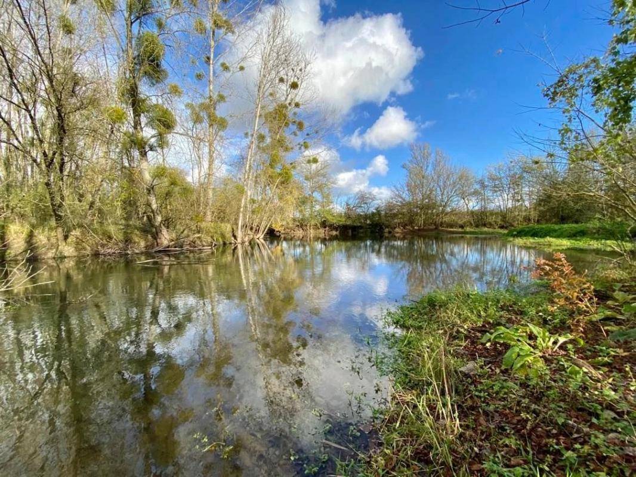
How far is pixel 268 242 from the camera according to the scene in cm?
2359

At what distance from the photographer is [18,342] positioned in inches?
152

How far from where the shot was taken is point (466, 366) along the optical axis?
9.18ft

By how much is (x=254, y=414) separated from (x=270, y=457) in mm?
511

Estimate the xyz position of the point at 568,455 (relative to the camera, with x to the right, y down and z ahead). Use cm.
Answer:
(141, 123, 153)

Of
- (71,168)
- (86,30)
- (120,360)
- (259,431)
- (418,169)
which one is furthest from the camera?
(418,169)

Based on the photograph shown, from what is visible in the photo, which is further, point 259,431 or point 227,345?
point 227,345

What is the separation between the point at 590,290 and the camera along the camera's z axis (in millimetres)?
3830

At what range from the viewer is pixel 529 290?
6.02m

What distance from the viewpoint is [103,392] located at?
282 centimetres

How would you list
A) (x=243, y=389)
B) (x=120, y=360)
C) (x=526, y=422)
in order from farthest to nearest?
(x=120, y=360) → (x=243, y=389) → (x=526, y=422)

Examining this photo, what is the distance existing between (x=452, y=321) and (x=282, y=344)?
258 centimetres

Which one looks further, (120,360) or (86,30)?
(86,30)

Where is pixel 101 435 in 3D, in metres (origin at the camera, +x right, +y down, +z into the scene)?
(-1.78, 1.62, 2.23)

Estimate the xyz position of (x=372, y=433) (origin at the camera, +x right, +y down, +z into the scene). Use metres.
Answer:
(0.45, 1.62, 2.25)

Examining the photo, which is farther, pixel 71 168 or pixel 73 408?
pixel 71 168

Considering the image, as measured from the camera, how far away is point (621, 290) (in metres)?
4.54

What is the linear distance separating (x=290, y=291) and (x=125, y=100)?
10.3 meters

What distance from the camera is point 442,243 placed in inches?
818

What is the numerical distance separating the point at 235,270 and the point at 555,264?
338 inches

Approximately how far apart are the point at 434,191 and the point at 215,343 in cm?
3344

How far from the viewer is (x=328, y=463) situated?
197 cm

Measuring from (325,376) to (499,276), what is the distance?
757 cm
